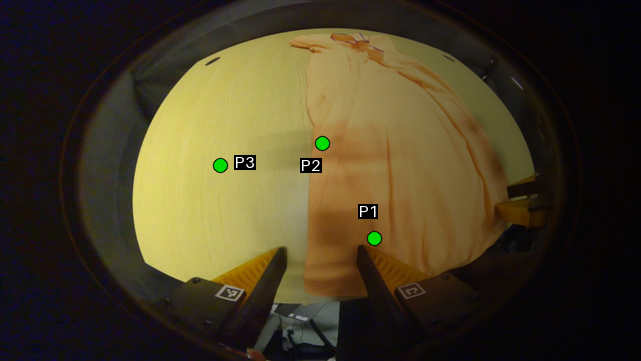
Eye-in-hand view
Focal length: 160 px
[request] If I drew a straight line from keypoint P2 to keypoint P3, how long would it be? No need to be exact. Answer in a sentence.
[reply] The segment joining keypoint P2 and keypoint P3 has a length of 0.14 m.
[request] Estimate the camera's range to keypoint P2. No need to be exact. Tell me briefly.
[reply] Keypoint P2 appears at a camera distance of 0.17 m.
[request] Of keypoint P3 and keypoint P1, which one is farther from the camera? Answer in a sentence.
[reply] Comparing how far keypoint P1 and keypoint P3 are from the camera, the farther is keypoint P3.
